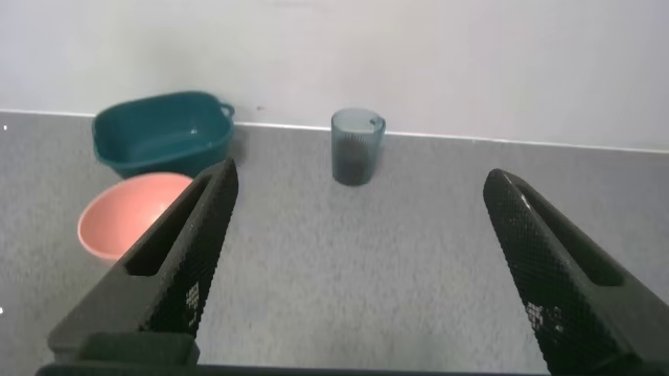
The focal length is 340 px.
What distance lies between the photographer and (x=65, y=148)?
0.64 m

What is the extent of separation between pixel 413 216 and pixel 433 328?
0.612 ft

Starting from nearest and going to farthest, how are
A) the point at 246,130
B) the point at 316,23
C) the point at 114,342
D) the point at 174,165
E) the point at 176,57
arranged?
1. the point at 114,342
2. the point at 174,165
3. the point at 316,23
4. the point at 176,57
5. the point at 246,130

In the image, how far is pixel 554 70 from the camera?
625mm

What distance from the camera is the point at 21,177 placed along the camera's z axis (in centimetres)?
57.1

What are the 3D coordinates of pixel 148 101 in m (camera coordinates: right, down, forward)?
(-0.336, -0.165, 0.619)

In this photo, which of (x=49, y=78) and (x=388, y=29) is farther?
(x=49, y=78)

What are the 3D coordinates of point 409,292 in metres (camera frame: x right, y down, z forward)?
(0.098, 0.129, 0.431)

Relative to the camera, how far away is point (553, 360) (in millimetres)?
83

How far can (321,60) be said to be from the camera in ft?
2.07

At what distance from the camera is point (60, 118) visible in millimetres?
724

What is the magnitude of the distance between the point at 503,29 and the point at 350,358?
582 mm

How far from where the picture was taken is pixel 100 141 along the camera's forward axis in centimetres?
53.9

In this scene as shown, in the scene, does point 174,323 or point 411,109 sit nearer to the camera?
point 174,323

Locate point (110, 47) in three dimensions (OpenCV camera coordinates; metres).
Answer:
(-0.416, -0.270, 0.629)

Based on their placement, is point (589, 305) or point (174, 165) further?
point (174, 165)

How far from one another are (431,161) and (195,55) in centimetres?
49.0

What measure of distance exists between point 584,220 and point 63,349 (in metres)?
0.67

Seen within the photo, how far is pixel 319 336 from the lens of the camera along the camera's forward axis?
0.38 meters

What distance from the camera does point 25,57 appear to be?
647 mm

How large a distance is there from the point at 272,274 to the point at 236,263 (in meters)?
0.05

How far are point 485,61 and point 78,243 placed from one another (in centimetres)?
72.4

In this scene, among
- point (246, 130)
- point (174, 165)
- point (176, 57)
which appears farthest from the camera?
point (246, 130)
